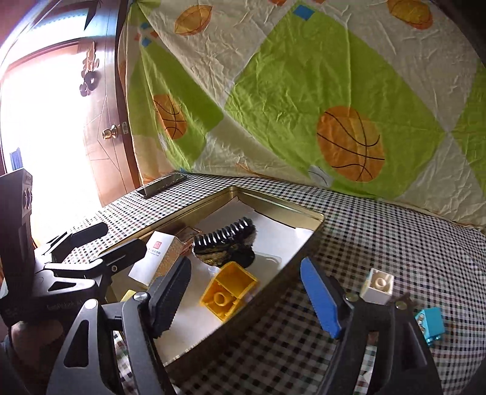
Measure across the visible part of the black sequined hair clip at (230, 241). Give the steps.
Physical size ≈ 6.5 cm
Opposite edges: (193, 240), (253, 242)
Size in pixels = √((253 - 193)² + (242 - 240)²) = 60 px
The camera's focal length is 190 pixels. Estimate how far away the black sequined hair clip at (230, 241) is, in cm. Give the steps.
Depth = focal length × physical size / size in pixels = 190 × 6.5 / 60 = 20.6 cm
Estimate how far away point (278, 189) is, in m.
0.452
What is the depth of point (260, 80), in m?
0.341
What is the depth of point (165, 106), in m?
0.486
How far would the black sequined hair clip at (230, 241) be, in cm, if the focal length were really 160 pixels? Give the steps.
Depth = focal length × physical size / size in pixels = 160 × 6.5 / 60 = 17.3 cm
